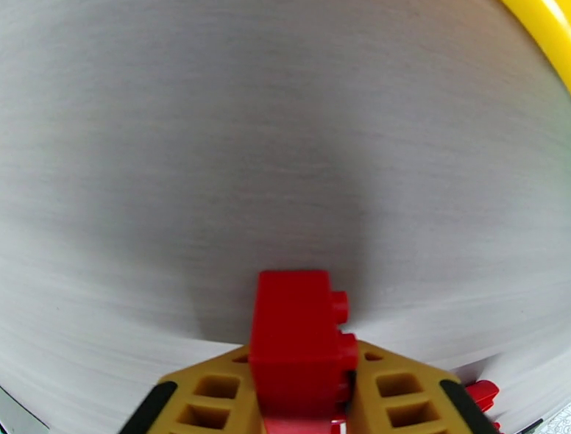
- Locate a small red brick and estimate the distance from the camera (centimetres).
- [299, 336], 6.2 cm
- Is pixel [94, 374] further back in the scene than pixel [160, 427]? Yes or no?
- yes
